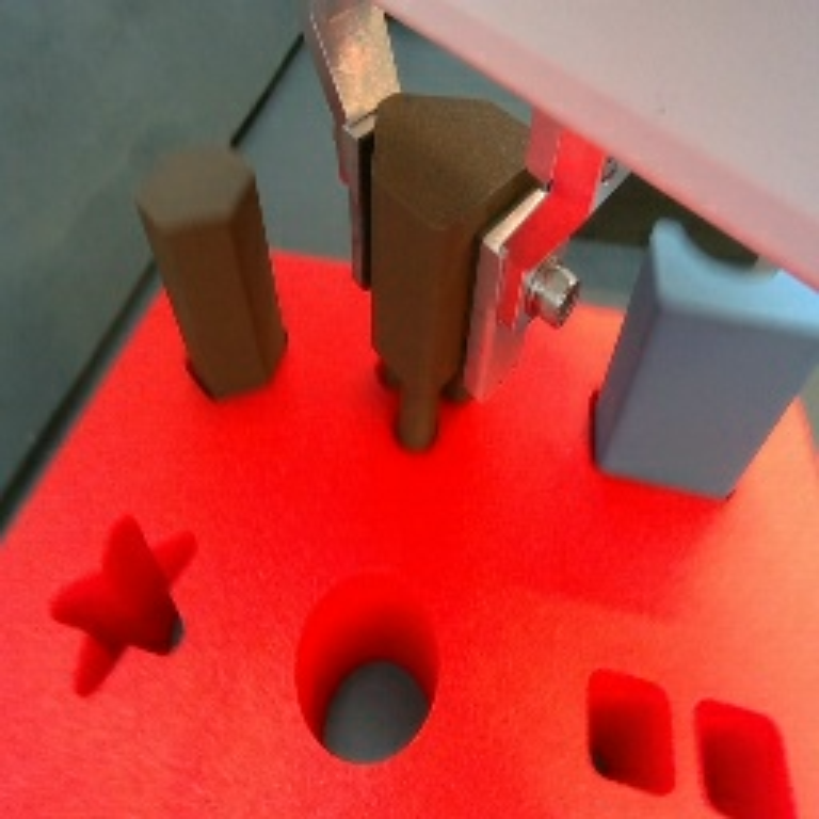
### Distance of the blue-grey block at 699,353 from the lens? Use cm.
11.9 cm

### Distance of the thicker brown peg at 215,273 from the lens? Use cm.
14.0 cm

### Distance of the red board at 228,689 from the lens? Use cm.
12.1 cm

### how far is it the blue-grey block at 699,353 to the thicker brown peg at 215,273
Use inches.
5.0 in

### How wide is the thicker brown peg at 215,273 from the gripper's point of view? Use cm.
3.1 cm

